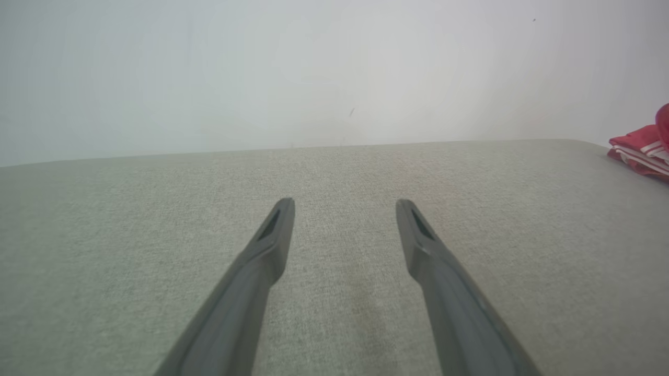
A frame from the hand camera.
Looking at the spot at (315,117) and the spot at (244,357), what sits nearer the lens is the spot at (244,357).
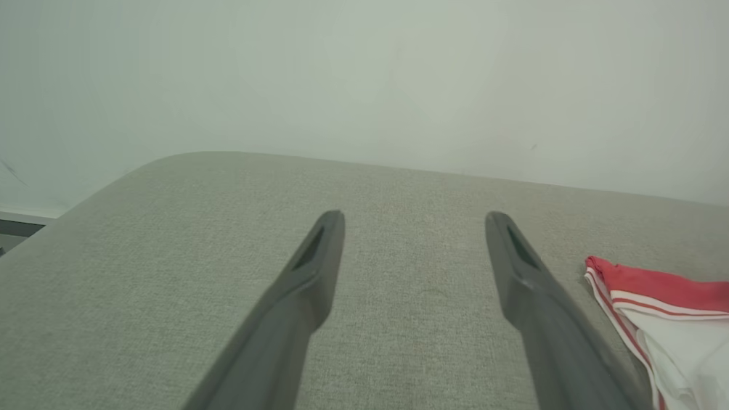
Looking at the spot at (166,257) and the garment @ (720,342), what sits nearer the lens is the garment @ (720,342).
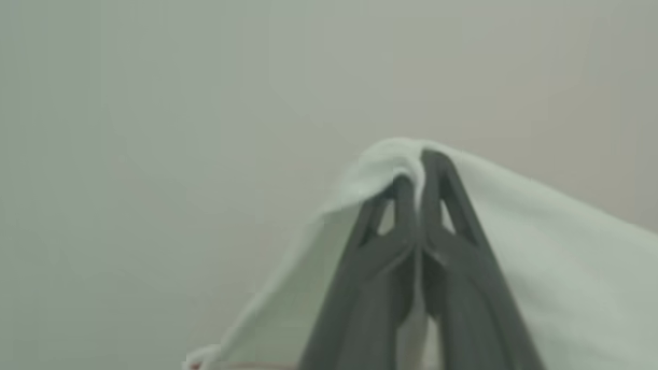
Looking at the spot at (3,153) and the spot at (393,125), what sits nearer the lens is the spot at (3,153).
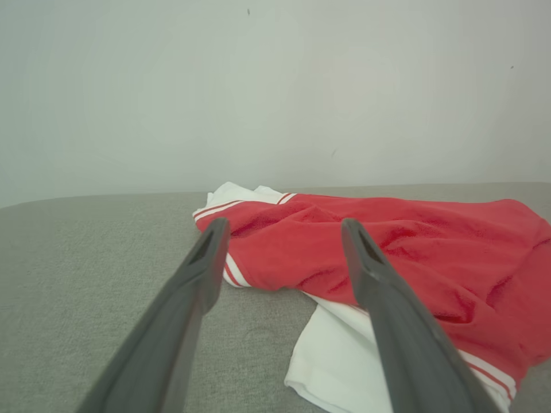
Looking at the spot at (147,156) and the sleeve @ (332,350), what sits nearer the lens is the sleeve @ (332,350).
